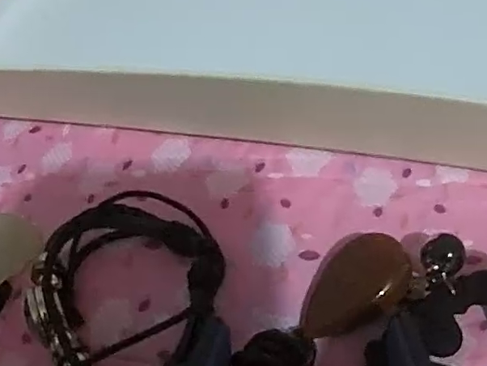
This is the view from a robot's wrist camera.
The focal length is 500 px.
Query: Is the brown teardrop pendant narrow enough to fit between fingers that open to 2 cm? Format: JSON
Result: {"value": false}
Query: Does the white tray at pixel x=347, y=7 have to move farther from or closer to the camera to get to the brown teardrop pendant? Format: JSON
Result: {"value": "closer"}
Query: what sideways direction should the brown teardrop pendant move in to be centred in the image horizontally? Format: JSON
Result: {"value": "left"}
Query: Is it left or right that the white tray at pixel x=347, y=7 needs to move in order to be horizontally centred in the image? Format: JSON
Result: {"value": "left"}
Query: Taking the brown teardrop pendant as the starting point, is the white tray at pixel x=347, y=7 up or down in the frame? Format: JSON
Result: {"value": "up"}
